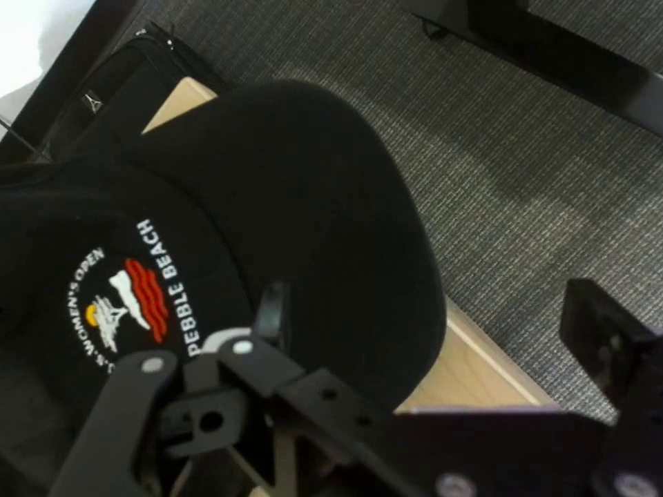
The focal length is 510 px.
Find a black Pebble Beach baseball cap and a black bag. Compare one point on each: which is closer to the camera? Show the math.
Black Pebble Beach baseball cap: at (77, 263), depth ≈ 18.4 cm
Black bag: at (123, 92), depth ≈ 90.8 cm
Depths: 18.4 < 90.8
Closer: black Pebble Beach baseball cap
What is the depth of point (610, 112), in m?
0.84
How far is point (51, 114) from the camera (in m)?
1.18
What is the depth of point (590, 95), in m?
0.84
